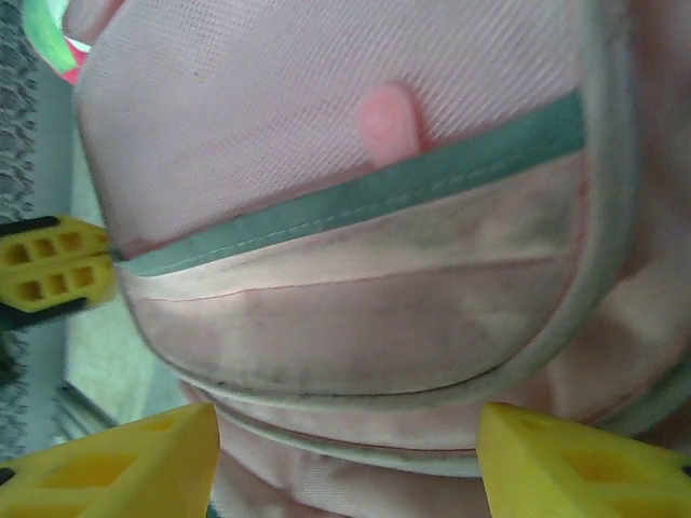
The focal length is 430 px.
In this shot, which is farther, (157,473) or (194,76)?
(194,76)

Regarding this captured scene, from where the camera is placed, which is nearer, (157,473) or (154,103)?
(157,473)

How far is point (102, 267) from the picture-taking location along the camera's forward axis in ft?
0.738

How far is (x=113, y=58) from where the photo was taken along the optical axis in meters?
0.175

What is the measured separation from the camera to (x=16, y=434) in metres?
0.611

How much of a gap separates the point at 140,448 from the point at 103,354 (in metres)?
0.496

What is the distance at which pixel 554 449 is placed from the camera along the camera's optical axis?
7.0cm

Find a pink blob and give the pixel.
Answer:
(389,121)

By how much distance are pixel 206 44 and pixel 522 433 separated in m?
0.141

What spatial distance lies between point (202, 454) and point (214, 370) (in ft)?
0.256

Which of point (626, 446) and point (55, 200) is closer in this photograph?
point (626, 446)

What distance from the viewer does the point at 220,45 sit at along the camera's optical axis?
13.2 cm

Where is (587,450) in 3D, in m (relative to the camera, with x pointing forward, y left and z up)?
(0.071, -0.041, -0.032)

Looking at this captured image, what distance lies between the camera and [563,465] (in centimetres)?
6.5

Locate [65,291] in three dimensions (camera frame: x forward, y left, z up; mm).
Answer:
(216, 144, -15)

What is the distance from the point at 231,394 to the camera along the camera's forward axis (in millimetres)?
152

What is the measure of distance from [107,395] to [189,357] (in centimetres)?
38.8

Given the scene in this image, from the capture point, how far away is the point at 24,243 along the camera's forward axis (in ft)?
0.682
